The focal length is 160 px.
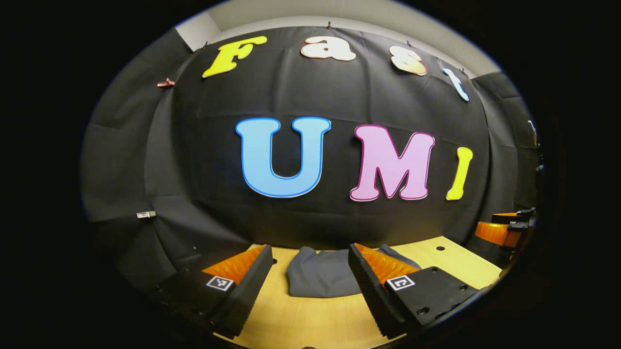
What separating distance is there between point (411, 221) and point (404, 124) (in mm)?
473

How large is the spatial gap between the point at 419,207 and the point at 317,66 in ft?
2.588

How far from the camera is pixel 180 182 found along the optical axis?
0.531 metres

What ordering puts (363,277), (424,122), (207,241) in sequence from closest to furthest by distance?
(363,277), (424,122), (207,241)

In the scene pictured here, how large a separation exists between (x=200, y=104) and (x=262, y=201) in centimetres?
57.4

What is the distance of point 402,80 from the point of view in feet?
1.421

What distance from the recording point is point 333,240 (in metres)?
0.639

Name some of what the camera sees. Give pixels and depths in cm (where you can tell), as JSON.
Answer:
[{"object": "dark grey garment", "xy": [322, 273], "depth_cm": 44.8}, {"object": "wooden table", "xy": [311, 319]}]

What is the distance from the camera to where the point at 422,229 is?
580 millimetres

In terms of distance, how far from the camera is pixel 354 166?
0.526 meters

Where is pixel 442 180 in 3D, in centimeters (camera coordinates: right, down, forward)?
(58.3, 1.1, 50.4)

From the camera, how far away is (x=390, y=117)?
479 millimetres

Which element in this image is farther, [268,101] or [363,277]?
[268,101]

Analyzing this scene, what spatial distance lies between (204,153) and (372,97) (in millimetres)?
711

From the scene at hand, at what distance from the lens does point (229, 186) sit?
0.561 metres

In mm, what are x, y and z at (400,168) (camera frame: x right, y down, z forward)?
(336, -37, 508)

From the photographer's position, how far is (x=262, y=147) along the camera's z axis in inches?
20.42

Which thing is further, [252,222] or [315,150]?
[252,222]
